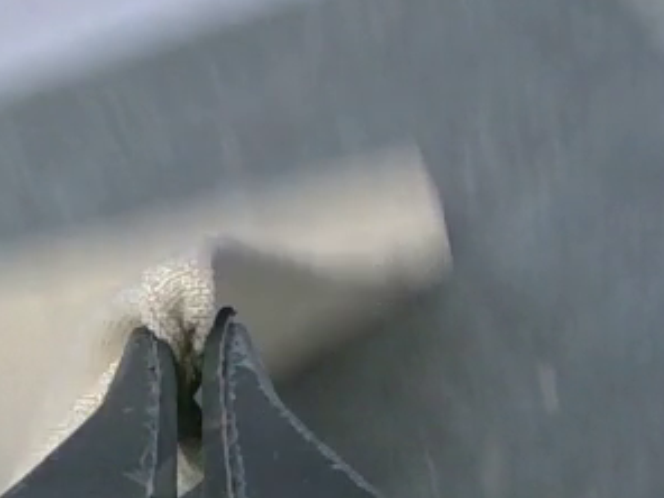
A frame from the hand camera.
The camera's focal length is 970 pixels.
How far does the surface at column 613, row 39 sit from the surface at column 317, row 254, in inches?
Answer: 9.2 in.
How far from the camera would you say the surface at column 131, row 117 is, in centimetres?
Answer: 68.0 cm.
